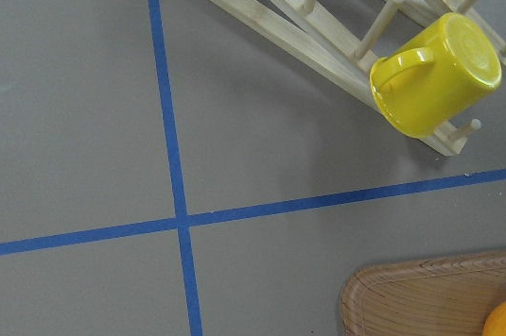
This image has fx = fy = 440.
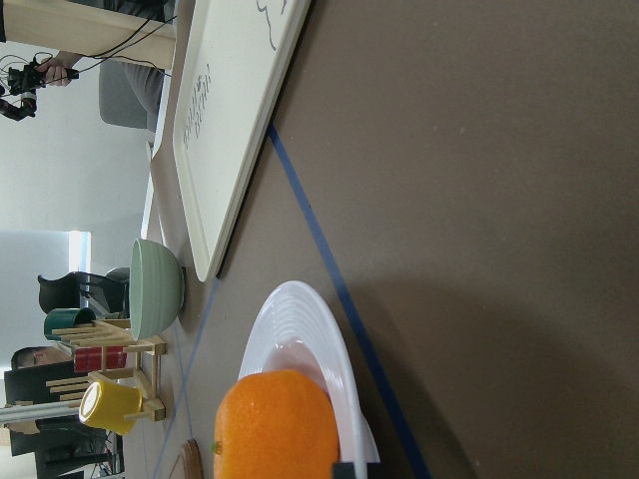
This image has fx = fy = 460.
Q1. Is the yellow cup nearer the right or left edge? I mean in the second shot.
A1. left

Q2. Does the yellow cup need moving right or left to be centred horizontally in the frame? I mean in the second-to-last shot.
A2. left

